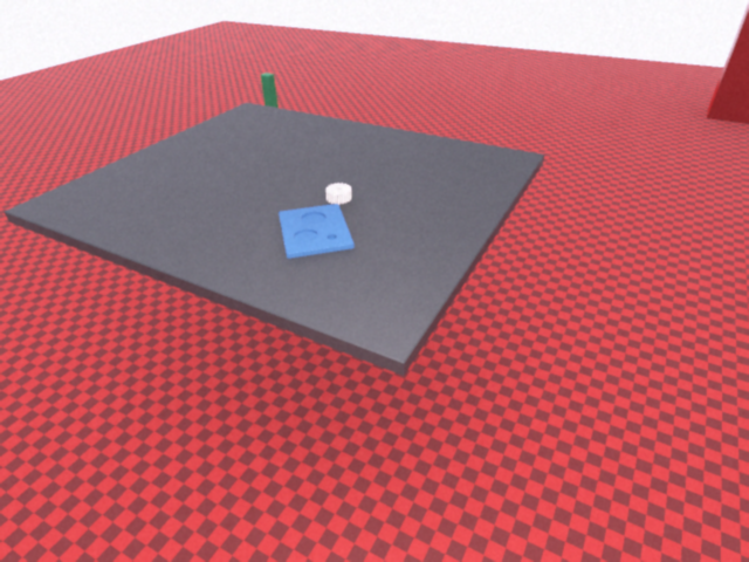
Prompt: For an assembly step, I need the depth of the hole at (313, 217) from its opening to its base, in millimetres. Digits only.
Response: 7

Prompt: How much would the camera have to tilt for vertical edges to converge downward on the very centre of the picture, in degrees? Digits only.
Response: 53

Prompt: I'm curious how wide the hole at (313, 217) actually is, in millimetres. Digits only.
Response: 51

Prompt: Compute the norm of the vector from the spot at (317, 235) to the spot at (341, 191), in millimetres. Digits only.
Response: 160

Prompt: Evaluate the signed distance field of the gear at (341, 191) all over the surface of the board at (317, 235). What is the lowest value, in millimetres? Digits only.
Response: 14

